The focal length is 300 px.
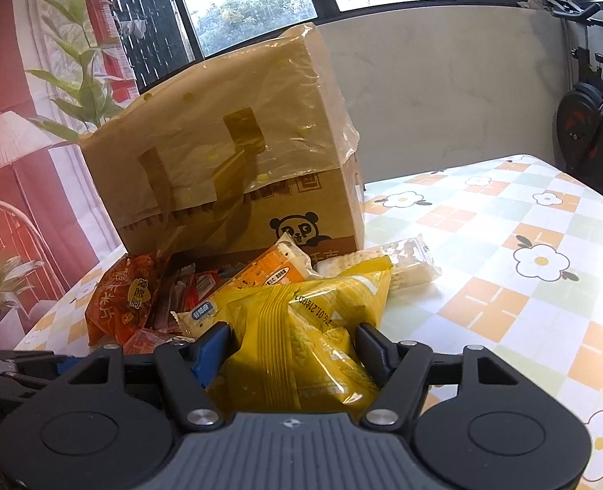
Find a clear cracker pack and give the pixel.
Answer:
(397, 263)

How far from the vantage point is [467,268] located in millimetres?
243

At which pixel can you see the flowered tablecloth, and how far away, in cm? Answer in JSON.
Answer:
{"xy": [499, 271], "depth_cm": 22.5}

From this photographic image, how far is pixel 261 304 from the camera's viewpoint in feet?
0.415

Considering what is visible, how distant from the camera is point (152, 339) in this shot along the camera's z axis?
0.694 feet

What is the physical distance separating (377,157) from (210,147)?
1358 mm

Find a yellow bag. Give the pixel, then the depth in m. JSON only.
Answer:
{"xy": [307, 324], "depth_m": 0.119}

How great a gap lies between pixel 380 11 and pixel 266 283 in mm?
1617

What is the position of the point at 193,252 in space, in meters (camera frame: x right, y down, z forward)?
(-0.123, 0.009, 0.333)

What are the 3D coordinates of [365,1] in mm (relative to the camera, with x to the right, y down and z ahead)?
(347, -1290, 1200)

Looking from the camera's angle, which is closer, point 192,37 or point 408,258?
point 408,258

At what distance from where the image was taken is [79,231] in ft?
1.932

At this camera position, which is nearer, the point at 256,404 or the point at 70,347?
the point at 256,404

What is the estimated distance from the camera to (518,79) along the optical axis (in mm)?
1145

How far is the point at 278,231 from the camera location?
0.967 ft

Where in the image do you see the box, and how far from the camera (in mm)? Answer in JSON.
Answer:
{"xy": [229, 169], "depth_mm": 243}

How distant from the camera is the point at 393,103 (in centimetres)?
133.7

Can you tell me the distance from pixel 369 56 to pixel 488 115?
69.2cm

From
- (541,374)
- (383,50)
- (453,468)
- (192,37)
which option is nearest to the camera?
(453,468)

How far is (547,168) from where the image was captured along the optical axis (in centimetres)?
38.0

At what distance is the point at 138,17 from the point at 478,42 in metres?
1.931
